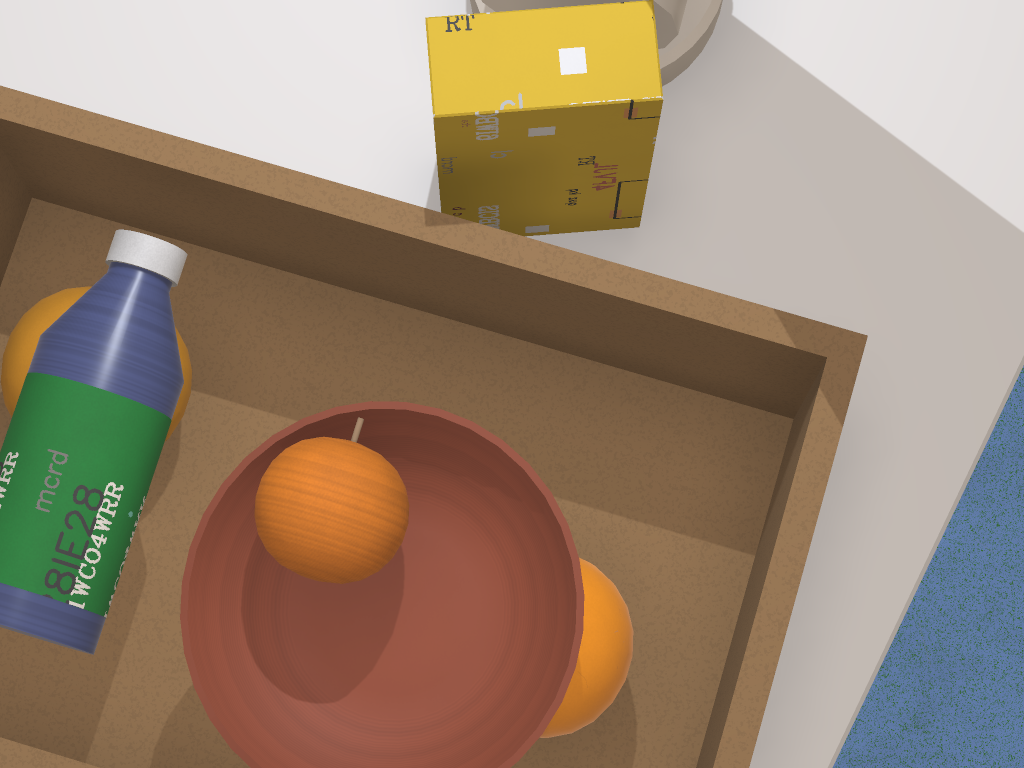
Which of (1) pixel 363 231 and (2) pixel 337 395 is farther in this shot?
(2) pixel 337 395

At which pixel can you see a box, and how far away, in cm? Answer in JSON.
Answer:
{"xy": [546, 115], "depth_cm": 95.4}

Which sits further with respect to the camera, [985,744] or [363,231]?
[985,744]

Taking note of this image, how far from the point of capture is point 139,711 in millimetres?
1064

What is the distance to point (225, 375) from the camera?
109.7cm

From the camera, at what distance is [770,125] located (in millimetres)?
1126

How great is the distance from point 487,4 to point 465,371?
0.161m

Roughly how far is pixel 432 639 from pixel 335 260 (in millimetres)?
175

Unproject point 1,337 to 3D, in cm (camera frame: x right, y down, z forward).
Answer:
(-22.6, -2.1, 110.0)

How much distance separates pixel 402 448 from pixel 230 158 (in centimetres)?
13.5

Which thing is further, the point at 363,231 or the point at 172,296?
the point at 172,296

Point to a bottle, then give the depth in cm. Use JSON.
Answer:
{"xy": [88, 445], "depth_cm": 95.4}

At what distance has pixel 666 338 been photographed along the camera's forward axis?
1024 millimetres

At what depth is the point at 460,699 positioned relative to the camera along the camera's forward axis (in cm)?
98.6

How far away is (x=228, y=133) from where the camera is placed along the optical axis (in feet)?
3.690

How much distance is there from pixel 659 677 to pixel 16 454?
0.964ft

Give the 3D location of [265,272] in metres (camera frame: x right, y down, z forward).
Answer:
(-0.110, -0.050, 1.107)

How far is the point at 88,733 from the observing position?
106.2 centimetres

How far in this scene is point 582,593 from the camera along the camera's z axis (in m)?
0.955
